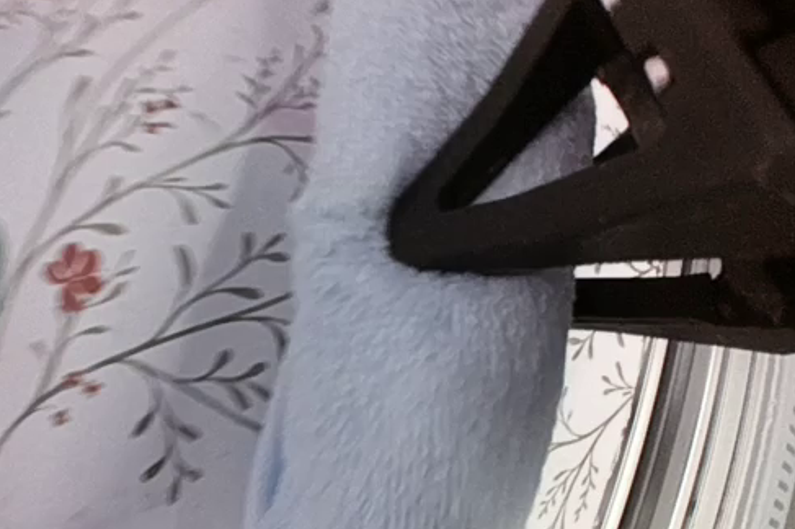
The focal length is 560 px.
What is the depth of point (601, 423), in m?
0.184
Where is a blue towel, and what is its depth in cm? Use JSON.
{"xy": [407, 435], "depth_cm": 9.3}
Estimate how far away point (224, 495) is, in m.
0.132
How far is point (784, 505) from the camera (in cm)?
24.2
